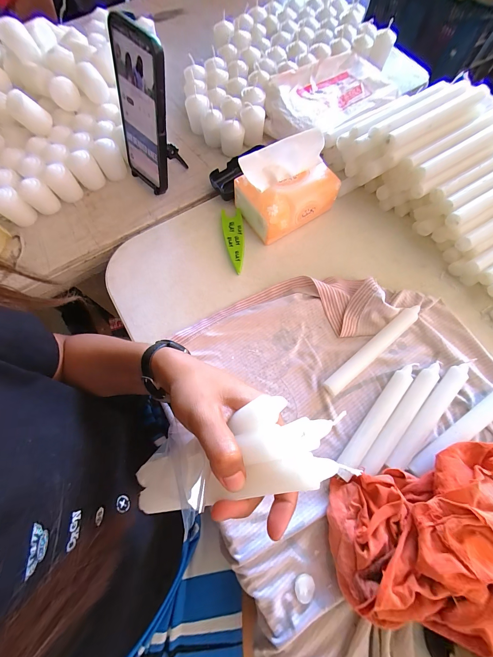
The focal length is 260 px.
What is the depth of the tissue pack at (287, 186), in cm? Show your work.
Edge pixels: (242, 216), (335, 174)
True size across the view ≈ 14.5 cm
Apparent size = √((335 - 242)² + (216 - 174)²) = 102 px
Distance = focal length × true size / apparent size = 260 × 14.5 / 102 = 37.0 cm
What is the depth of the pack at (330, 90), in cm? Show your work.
Edge pixels: (264, 131), (396, 88)
True size across the view ≈ 23.5 cm
Apparent size = √((396 - 264)² + (131 - 88)²) = 139 px
Distance = focal length × true size / apparent size = 260 × 23.5 / 139 = 44.0 cm
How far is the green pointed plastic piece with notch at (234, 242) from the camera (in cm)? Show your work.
Edge pixels: (232, 215), (238, 274)
True size across the view ≈ 8.8 cm
Apparent size = √((238 - 232)² + (274 - 215)²) = 59 px
Distance = focal length × true size / apparent size = 260 × 8.8 / 59 = 38.8 cm
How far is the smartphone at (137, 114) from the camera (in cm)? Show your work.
Edge pixels: (130, 18), (157, 195)
True size across the view ≈ 23.1 cm
Apparent size = √((157 - 130)² + (195 - 18)²) = 179 px
Distance = focal length × true size / apparent size = 260 × 23.1 / 179 = 33.6 cm
